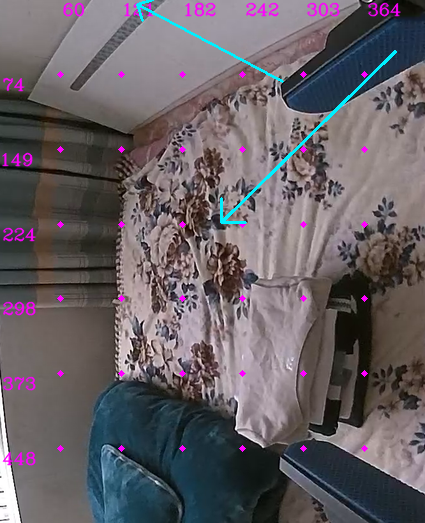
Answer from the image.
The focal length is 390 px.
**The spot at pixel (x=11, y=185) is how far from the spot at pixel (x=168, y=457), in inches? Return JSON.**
{"value_in": 46.1}

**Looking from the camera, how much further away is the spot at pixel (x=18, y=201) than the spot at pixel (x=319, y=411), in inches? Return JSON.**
{"value_in": 31.4}

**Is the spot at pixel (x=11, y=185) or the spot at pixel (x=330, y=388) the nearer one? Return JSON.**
{"value": "spot at pixel (x=330, y=388)"}

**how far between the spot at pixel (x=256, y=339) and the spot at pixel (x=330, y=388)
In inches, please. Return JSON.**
{"value_in": 6.7}

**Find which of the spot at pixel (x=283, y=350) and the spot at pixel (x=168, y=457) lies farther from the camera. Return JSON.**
{"value": "spot at pixel (x=168, y=457)"}

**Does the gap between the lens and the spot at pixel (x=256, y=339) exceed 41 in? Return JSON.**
{"value": false}

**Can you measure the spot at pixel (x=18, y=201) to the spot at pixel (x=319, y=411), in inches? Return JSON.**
{"value_in": 53.7}

